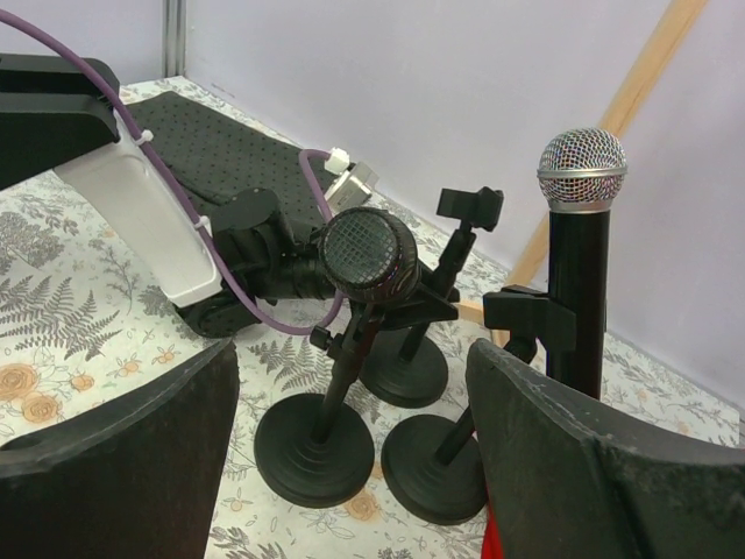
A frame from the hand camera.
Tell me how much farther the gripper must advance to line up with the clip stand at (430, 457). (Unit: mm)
Something like 101mm.
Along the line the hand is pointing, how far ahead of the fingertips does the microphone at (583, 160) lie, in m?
The microphone at (583, 160) is 0.159m ahead.
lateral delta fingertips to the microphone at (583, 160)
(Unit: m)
It comes to 0.133m to the right.
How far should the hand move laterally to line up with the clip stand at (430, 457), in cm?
For the clip stand at (430, 457): 7.3cm to the right.
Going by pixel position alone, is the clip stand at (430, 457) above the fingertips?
No.
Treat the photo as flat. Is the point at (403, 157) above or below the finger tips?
The point at (403, 157) appears above the finger tips in the photo.
